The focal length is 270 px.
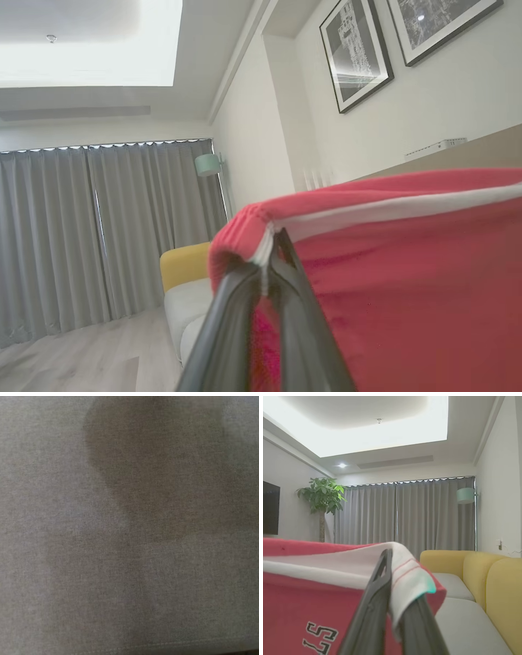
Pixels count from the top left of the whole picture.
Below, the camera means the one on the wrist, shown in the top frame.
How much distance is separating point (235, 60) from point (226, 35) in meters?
0.210

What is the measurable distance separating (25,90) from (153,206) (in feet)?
5.569

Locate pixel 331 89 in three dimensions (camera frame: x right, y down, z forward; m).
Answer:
(0.469, -0.705, 1.784)

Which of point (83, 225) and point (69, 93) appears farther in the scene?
point (83, 225)

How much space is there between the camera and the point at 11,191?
2859 millimetres

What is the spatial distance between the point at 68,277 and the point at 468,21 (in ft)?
12.631

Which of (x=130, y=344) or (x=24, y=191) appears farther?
(x=24, y=191)

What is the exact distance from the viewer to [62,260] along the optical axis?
291.0 cm

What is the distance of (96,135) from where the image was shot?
3.273m

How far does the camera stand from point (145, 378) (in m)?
1.465

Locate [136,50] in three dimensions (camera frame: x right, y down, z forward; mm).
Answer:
(-1085, -1264, 2336)

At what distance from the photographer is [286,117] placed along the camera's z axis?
1948 mm

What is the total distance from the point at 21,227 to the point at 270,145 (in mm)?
2891

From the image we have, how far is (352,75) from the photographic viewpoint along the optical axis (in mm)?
1561

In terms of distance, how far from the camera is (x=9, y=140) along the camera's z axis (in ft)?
9.612

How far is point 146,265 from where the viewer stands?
10.516 ft

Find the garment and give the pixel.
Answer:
(403,282)

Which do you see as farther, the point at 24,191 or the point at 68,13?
the point at 24,191
